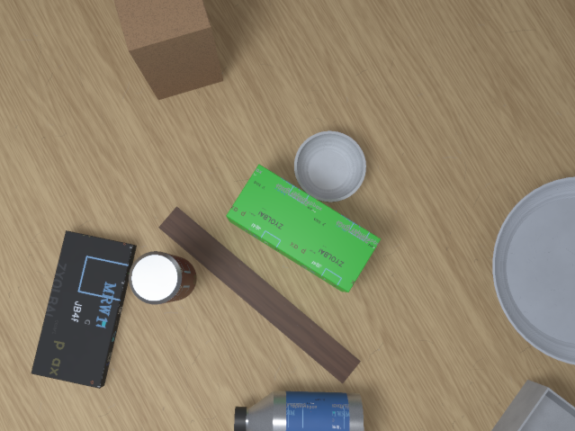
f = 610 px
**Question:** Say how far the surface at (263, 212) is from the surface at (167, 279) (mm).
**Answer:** 135

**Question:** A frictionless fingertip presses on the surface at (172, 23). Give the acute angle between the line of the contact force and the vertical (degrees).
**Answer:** 0

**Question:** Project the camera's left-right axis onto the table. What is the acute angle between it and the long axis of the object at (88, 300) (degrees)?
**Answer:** 78

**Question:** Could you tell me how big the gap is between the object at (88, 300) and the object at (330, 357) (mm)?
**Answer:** 34

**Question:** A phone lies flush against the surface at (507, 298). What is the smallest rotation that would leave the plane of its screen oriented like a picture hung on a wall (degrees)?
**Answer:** 48

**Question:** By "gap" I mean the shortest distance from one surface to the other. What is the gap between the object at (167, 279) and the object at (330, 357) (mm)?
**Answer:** 7

